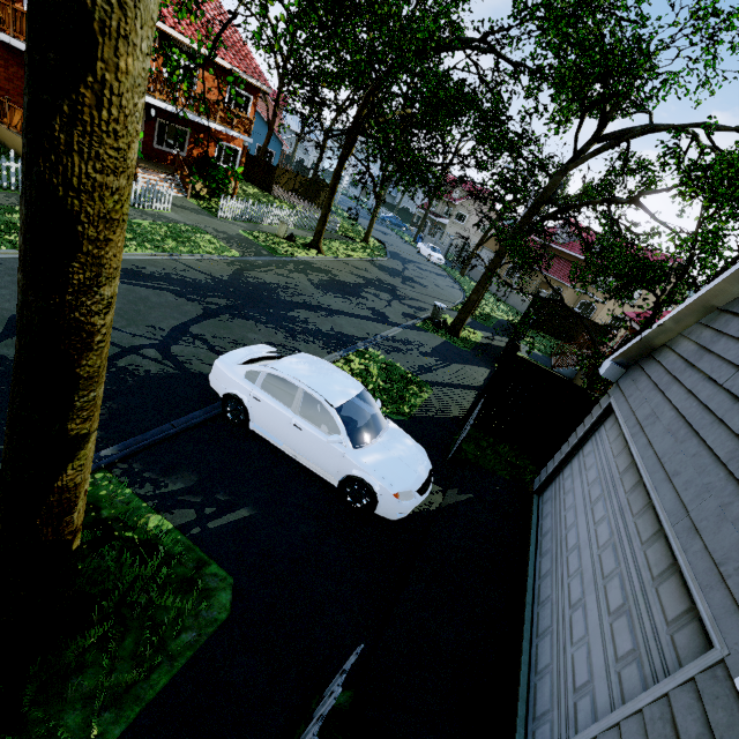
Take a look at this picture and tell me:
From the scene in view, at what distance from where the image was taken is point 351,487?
6.10 metres

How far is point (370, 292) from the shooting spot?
1881 centimetres

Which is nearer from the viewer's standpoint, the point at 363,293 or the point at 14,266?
the point at 14,266

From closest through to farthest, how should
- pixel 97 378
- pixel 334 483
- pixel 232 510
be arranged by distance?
pixel 97 378
pixel 232 510
pixel 334 483

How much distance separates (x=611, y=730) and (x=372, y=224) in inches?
1253

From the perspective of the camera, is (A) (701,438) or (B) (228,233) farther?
(B) (228,233)

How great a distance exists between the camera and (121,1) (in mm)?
1457

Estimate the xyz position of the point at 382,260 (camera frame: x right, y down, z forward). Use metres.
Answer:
(1.01, -8.34, 28.23)

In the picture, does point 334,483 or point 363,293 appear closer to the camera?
point 334,483

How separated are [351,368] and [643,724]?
29.5 ft

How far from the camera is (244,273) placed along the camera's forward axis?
14.1 meters

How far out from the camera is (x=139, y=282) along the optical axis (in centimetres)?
1023

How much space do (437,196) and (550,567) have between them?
55.9 ft

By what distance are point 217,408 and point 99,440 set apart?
201 centimetres

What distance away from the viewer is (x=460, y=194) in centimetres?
5262

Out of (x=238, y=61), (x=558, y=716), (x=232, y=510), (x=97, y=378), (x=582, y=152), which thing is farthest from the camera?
(x=238, y=61)

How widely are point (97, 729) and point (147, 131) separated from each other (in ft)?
78.3

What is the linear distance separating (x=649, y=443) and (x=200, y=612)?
5774mm

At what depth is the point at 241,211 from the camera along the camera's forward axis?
20.0 m

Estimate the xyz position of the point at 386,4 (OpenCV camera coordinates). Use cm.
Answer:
(51, -1111, 1123)

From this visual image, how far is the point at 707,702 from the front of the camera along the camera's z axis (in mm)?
2293

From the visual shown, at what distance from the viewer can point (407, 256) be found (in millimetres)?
34625

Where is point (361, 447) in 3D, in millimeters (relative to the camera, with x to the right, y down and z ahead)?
(-127, 1319, 6254)
